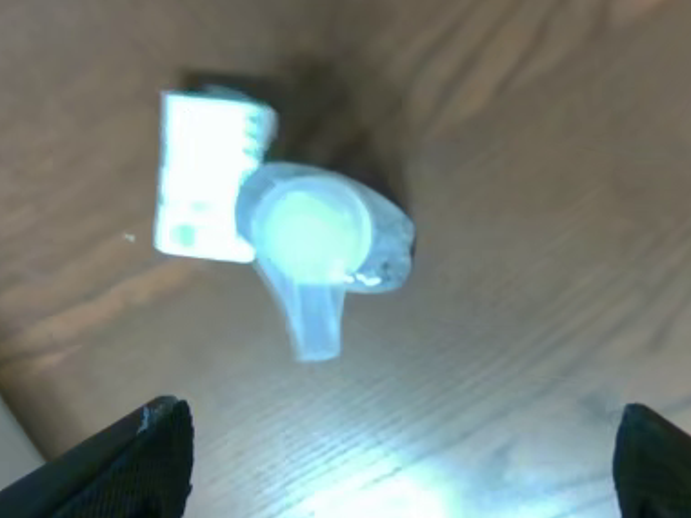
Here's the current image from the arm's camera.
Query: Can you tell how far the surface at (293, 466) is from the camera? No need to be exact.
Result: 0.36 metres
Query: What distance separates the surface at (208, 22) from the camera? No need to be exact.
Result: 0.34 metres
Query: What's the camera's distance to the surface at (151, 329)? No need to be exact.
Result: 0.36 metres
